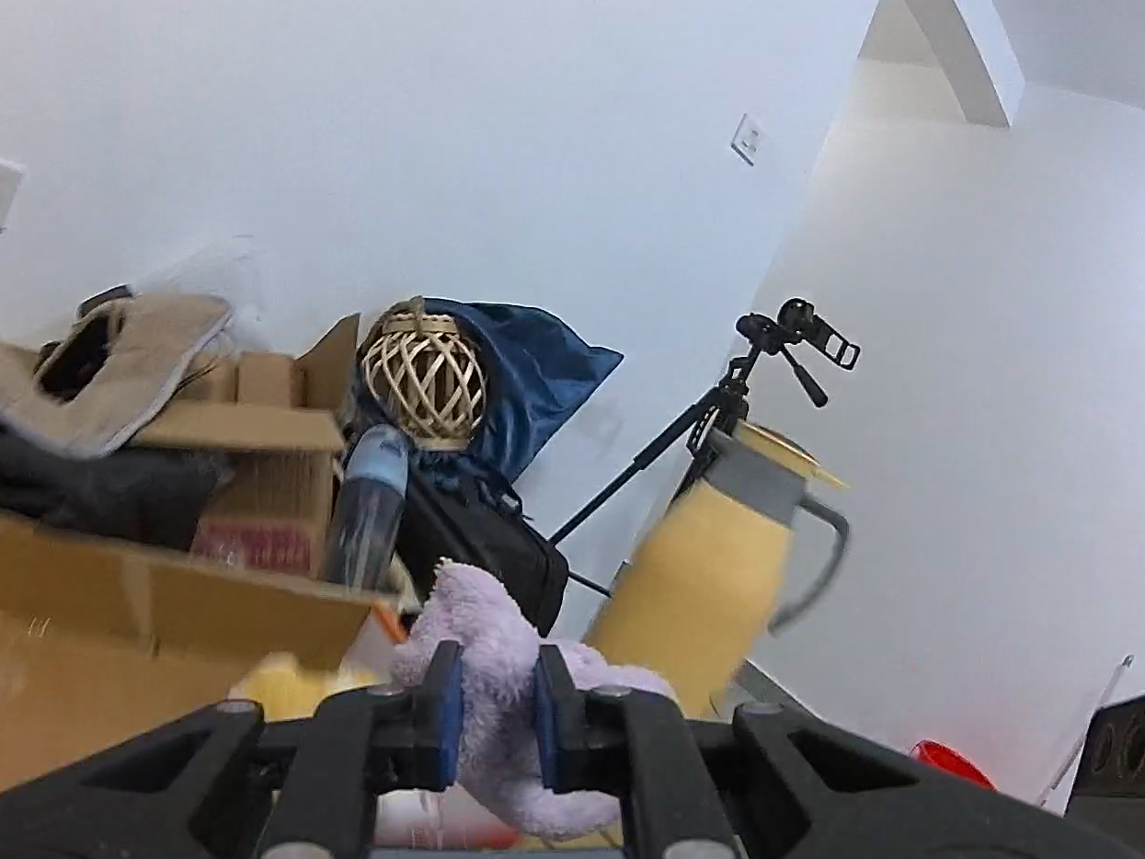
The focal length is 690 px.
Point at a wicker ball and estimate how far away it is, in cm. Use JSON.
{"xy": [419, 366], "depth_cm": 95.7}
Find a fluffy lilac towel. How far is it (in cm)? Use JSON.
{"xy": [491, 764], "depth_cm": 13.7}
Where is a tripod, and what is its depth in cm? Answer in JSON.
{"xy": [833, 345], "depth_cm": 116.1}
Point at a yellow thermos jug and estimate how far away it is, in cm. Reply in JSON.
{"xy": [690, 607], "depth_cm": 54.2}
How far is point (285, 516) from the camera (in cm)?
65.1
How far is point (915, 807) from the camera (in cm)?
6.0
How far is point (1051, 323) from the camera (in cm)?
168.6
